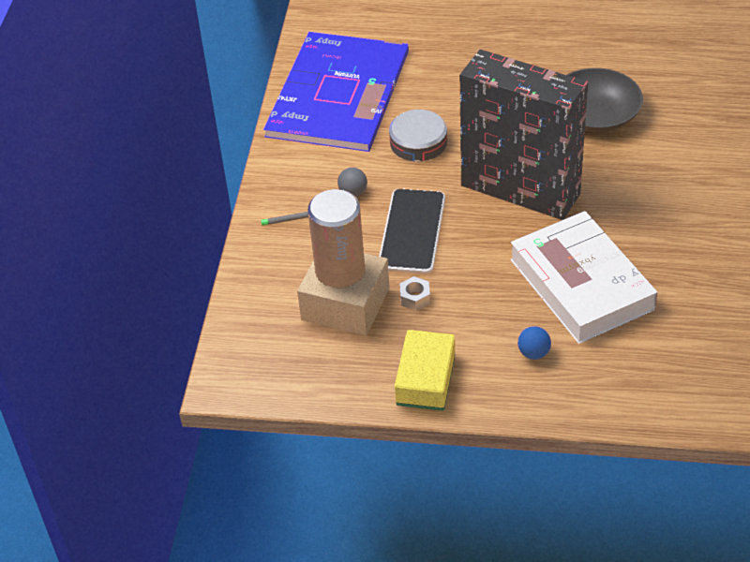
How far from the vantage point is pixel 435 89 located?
2.298 m

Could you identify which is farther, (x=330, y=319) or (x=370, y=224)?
(x=370, y=224)

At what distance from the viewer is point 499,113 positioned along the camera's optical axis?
79.17 inches

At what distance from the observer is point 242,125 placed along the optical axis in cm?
355.9

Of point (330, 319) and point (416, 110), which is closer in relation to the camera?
point (330, 319)

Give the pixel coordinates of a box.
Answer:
(346, 302)

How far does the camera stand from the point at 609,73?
2.255 m

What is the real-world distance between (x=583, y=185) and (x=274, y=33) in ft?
5.956

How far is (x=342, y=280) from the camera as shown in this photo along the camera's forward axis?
1931 mm

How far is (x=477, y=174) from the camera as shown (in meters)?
2.115

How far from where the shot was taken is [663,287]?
6.556ft

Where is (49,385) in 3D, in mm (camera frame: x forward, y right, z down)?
(2044, -445, 143)

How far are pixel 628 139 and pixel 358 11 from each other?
0.521 m

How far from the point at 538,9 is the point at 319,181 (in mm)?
516

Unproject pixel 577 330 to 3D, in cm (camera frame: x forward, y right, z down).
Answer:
(193.2, 26.1, 6.4)

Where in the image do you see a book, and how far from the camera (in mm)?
[337,91], 2283 mm

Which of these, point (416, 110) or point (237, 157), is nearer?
point (416, 110)

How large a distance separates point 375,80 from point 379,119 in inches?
3.54

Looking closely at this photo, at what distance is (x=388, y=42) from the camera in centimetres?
235.7
